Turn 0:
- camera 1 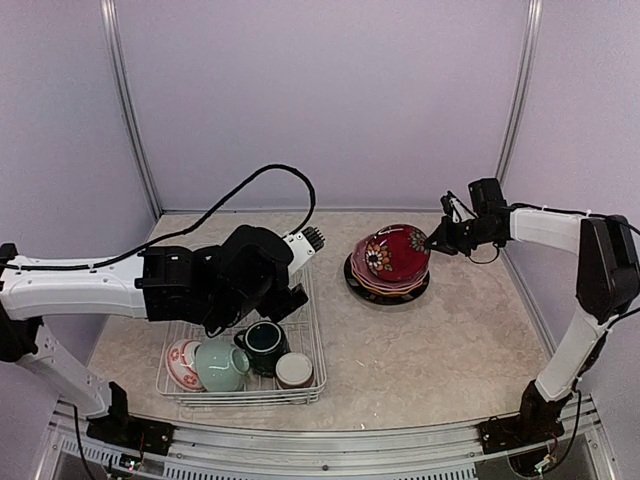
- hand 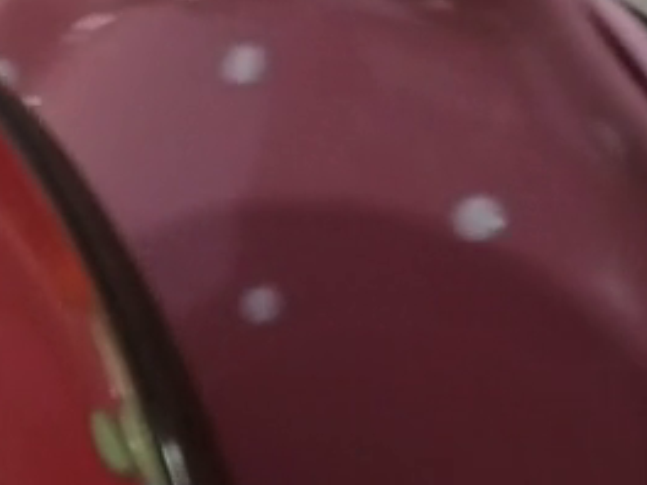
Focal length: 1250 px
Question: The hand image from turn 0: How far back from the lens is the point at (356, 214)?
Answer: The distance from the camera to the point at (356, 214) is 180 mm.

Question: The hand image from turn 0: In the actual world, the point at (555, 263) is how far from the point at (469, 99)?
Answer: Going straight from the point at (555, 263) to the point at (469, 99) covers 26 mm.

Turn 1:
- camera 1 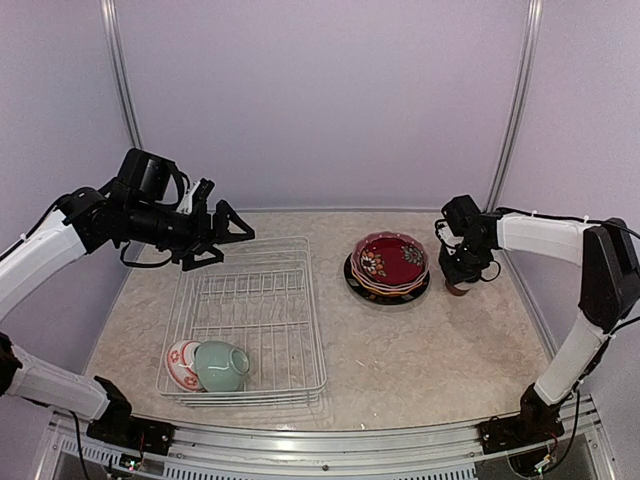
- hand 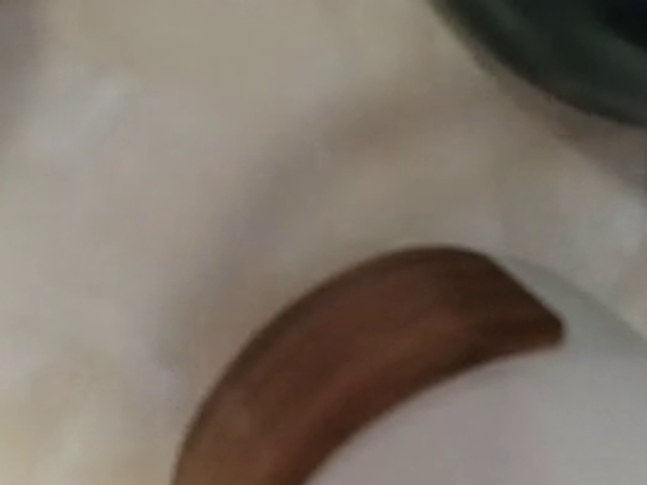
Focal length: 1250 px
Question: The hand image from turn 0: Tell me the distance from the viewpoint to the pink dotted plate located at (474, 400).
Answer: The estimated depth of the pink dotted plate located at (474, 400) from the camera is 163 mm.

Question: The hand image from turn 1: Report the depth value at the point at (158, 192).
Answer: The point at (158, 192) sits 162 mm from the camera.

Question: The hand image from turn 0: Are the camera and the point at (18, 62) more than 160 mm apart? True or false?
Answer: true

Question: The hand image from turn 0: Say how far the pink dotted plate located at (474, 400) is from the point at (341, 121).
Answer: As the crow flies, the pink dotted plate located at (474, 400) to the point at (341, 121) is 47 mm.

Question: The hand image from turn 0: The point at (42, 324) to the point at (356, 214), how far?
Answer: Between the point at (42, 324) and the point at (356, 214), the distance is 69 mm.

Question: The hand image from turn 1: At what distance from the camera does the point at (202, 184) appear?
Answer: The picture puts the point at (202, 184) at a depth of 164 mm.

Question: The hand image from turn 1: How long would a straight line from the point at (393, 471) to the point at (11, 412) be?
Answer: Measured in 3D, the distance from the point at (393, 471) to the point at (11, 412) is 72 mm.

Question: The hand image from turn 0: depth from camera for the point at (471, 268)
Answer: The point at (471, 268) has a depth from the camera of 168 mm.

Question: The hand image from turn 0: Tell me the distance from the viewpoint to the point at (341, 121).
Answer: The distance from the camera to the point at (341, 121) comes out to 184 mm.

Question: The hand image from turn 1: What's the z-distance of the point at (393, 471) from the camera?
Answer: The camera is separated from the point at (393, 471) by 101 mm.

